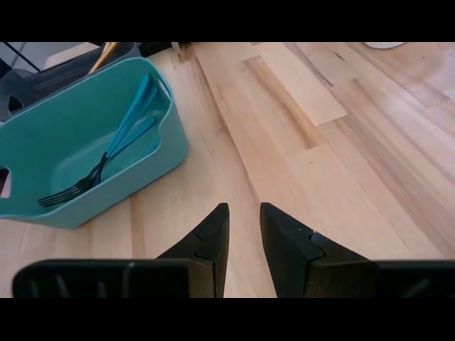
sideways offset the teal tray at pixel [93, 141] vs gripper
I'd say 19.9cm to the left.
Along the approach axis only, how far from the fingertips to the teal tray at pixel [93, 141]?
22.3cm forward.
